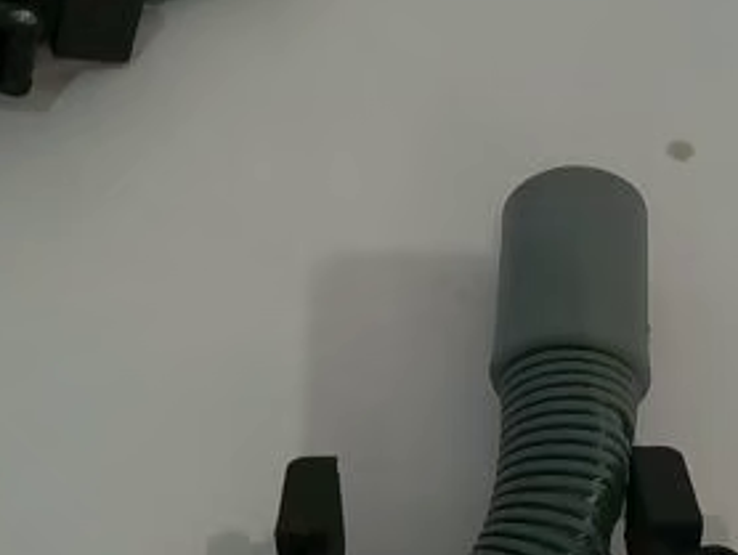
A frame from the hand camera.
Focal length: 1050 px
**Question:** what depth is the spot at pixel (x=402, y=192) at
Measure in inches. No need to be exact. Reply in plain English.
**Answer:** The spot at pixel (x=402, y=192) appears at a camera distance of 8 inches.

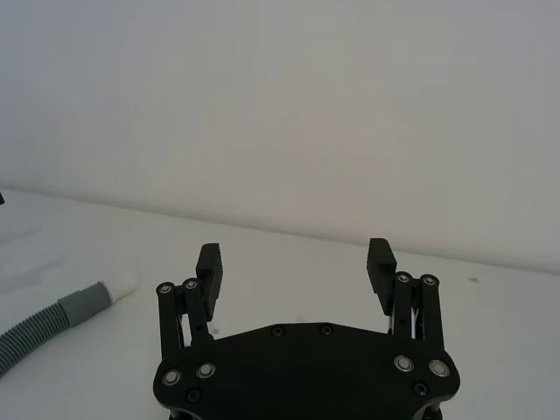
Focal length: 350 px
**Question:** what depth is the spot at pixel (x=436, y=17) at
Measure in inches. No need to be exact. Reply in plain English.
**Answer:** The spot at pixel (x=436, y=17) appears at a camera distance of 12 inches.

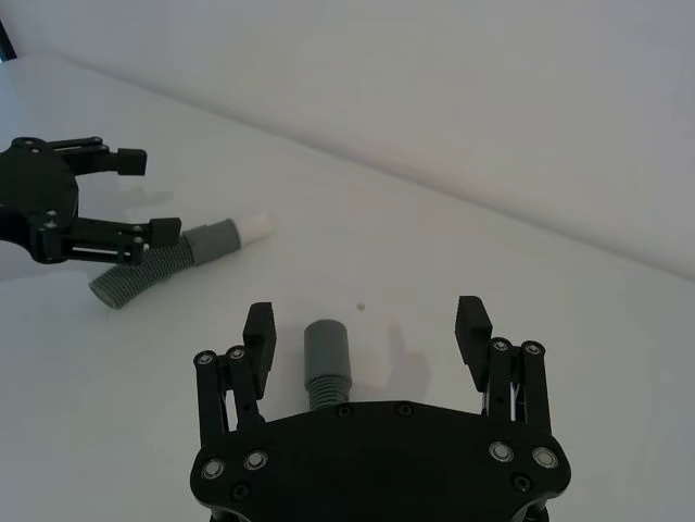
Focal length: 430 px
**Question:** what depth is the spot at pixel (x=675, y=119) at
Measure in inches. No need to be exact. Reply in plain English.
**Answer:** The spot at pixel (x=675, y=119) appears at a camera distance of 13 inches.

